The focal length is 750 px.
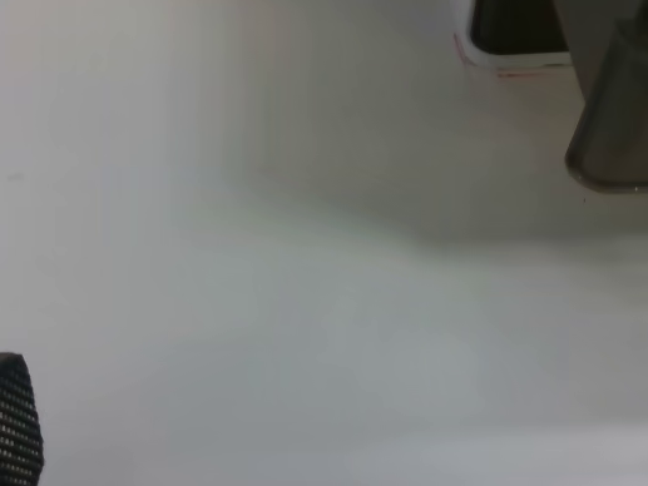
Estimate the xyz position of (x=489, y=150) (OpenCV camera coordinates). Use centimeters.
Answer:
(5.8, -3.2, 26.3)

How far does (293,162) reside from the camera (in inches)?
10.23

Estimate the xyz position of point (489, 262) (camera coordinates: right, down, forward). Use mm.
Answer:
(52, 6, 237)

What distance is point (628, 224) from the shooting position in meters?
0.246

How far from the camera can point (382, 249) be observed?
0.786ft

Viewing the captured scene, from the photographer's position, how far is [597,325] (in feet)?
0.740

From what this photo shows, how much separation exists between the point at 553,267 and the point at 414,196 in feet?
0.164

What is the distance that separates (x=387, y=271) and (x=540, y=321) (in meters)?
0.048

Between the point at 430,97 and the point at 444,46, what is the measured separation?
0.028m

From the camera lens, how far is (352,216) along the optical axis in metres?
0.247

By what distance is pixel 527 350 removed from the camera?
0.221m

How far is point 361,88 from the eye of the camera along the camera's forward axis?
0.920 ft

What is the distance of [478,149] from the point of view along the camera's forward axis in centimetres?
26.3

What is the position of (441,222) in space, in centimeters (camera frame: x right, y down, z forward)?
(3.8, -0.7, 24.6)

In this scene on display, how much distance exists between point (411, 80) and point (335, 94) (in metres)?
0.029

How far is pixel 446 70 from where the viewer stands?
0.937ft
